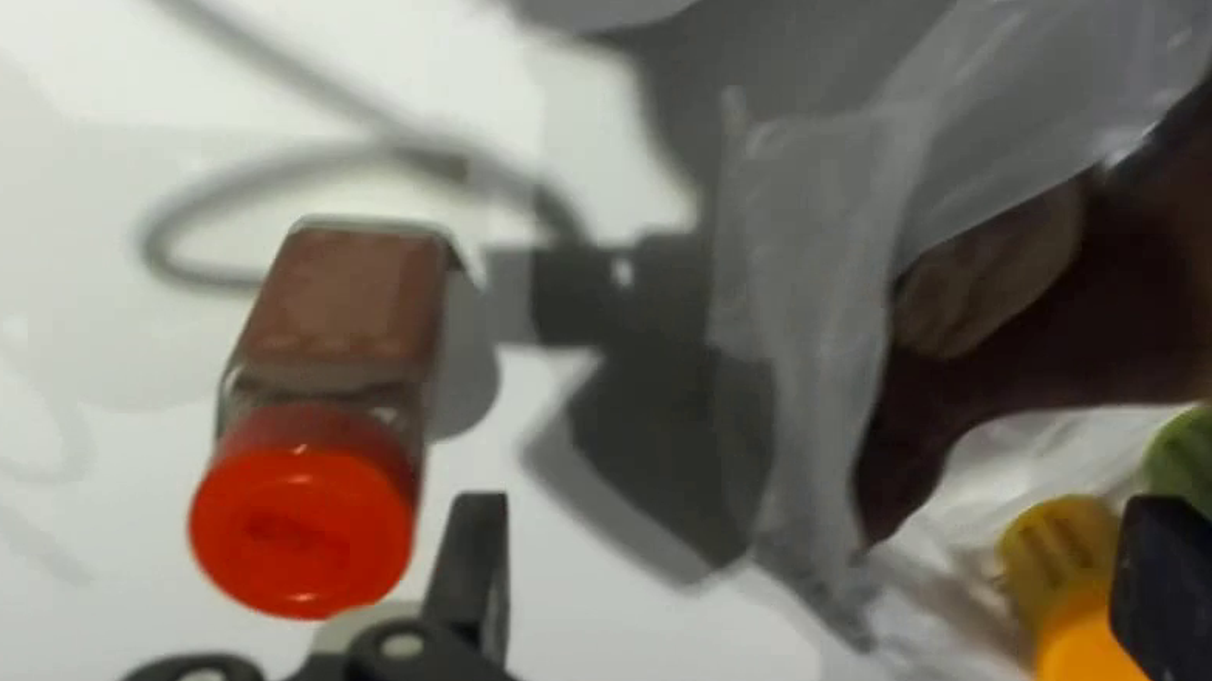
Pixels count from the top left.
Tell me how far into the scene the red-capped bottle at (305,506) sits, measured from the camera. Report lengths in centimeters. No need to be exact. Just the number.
22
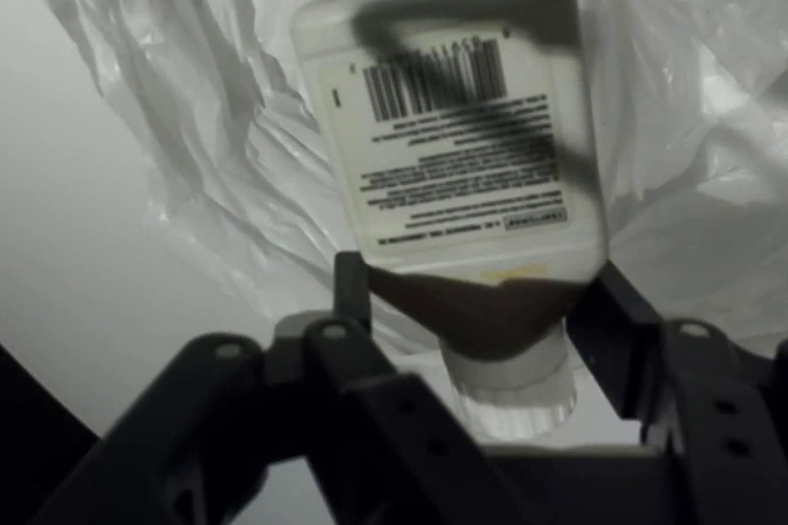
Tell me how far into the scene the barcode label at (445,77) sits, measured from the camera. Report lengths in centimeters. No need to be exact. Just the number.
15
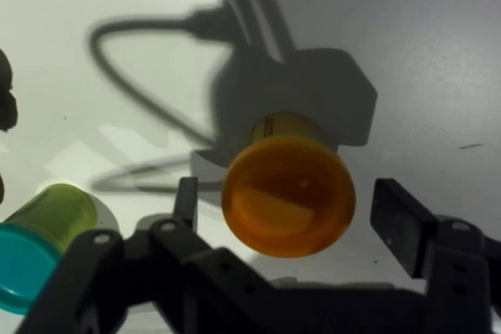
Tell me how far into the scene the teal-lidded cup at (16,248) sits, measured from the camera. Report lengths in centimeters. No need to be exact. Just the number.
19
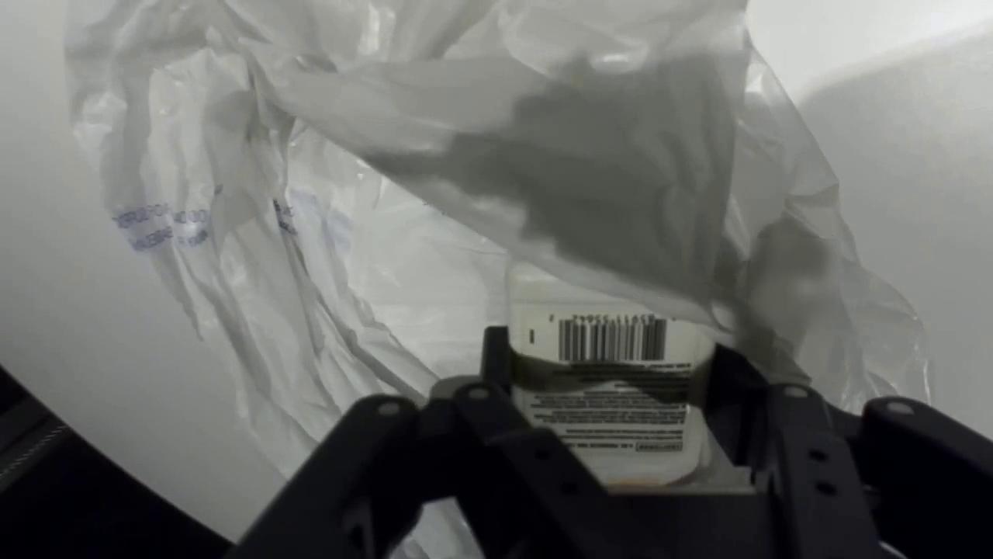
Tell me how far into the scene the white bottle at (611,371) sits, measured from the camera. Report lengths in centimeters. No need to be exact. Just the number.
15
